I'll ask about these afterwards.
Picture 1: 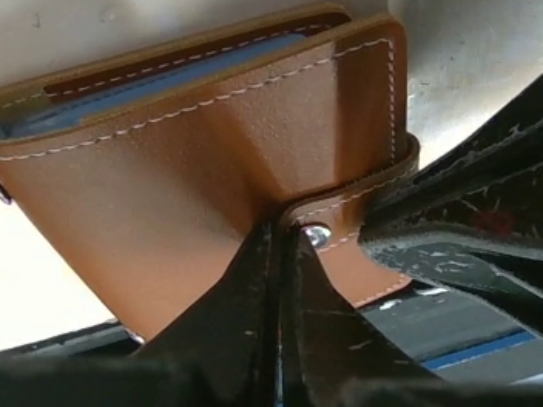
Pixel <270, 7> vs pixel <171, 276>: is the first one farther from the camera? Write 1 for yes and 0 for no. 0
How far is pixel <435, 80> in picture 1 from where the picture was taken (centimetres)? 14.6
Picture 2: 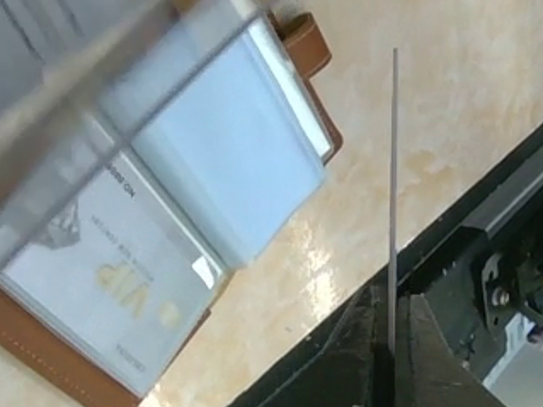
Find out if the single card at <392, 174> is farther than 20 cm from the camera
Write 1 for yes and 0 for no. 1
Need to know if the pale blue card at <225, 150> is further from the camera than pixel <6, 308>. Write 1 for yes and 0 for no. 1
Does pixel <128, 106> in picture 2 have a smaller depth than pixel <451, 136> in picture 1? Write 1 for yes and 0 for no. 0
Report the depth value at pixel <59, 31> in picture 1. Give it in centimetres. 11.3
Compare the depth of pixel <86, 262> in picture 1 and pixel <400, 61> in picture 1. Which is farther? pixel <86, 262> in picture 1
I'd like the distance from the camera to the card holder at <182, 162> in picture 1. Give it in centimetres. 12.5
